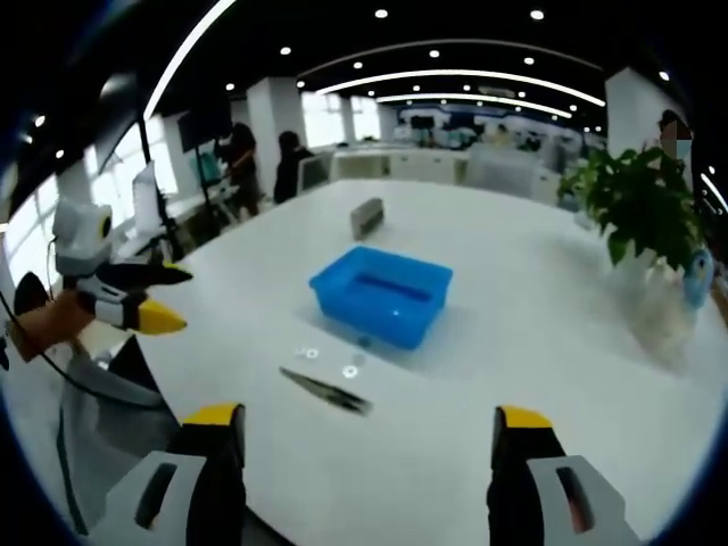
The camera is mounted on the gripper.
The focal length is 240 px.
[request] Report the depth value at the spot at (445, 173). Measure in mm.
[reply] 2282 millimeters
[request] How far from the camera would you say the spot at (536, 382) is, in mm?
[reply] 213 millimeters
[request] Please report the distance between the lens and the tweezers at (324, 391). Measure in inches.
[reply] 9.7 inches
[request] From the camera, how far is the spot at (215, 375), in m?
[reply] 0.264 meters
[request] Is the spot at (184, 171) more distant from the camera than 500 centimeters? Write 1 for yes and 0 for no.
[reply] 0
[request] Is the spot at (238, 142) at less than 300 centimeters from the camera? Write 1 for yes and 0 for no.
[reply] 1
